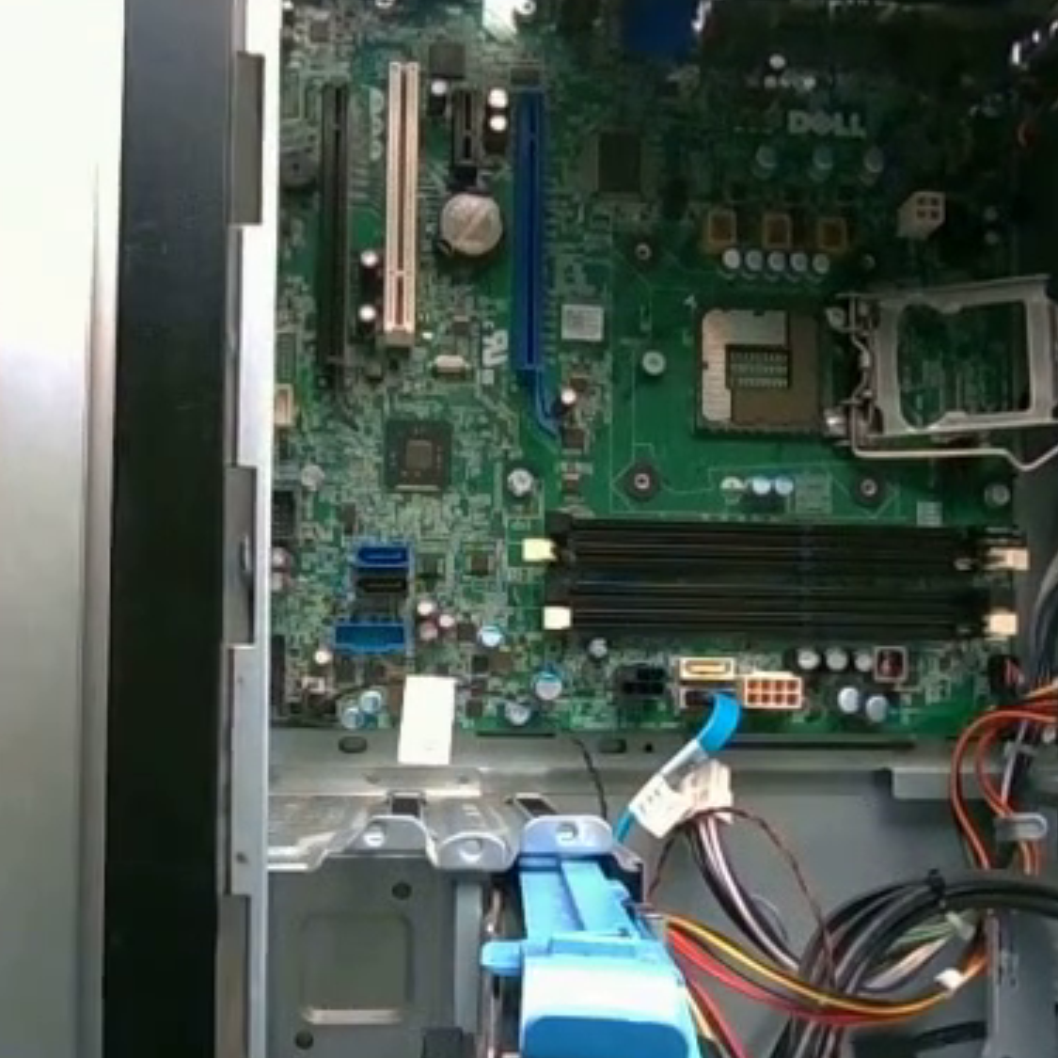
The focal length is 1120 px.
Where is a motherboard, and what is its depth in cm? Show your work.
Position in the image: (627, 368)
Edge pixels: (649, 727), (662, 58)
Size in pixels = √((662 - 649)² + (727 - 58)²) = 669 px
True size ≈ 21.6 cm
Depth = focal length · true size / size in pixels = 1120 · 21.6 / 669 = 36.2 cm
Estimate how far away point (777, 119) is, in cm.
36.2
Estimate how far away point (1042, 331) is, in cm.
34.3
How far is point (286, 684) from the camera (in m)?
0.344
